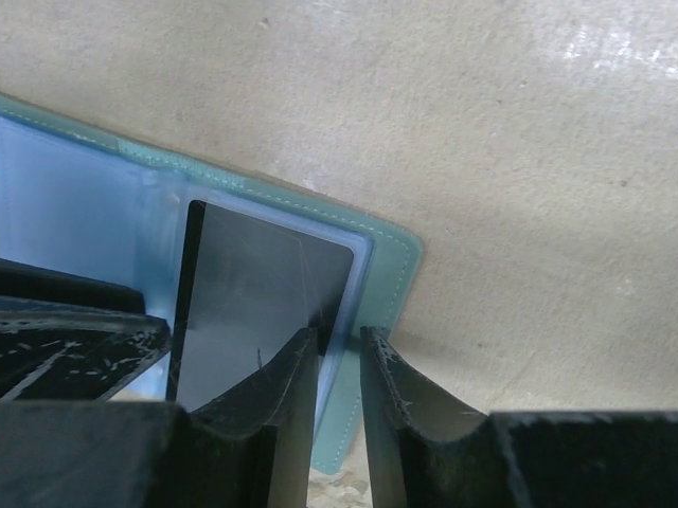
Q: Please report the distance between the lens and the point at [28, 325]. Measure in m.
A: approx. 0.112 m
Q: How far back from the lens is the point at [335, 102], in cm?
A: approx. 12.9 cm
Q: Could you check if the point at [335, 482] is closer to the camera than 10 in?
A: yes
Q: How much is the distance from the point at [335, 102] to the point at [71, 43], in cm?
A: approx. 8.5 cm
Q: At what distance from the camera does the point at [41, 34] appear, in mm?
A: approx. 143 mm
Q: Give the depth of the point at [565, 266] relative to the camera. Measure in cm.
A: approx. 13.1 cm
